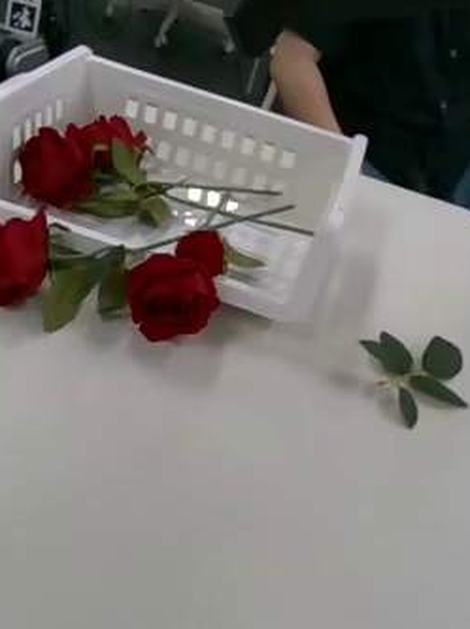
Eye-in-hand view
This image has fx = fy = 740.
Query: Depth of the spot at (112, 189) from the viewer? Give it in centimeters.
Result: Roughly 80.2 cm.
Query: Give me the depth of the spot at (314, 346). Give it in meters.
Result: Roughly 0.720 m.
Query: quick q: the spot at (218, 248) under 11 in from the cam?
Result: No.
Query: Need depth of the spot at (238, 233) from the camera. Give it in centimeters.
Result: Roughly 85.0 cm.
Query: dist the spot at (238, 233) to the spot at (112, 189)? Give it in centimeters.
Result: Roughly 15.1 cm.
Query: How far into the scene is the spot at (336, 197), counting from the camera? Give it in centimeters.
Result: Roughly 72.9 cm.
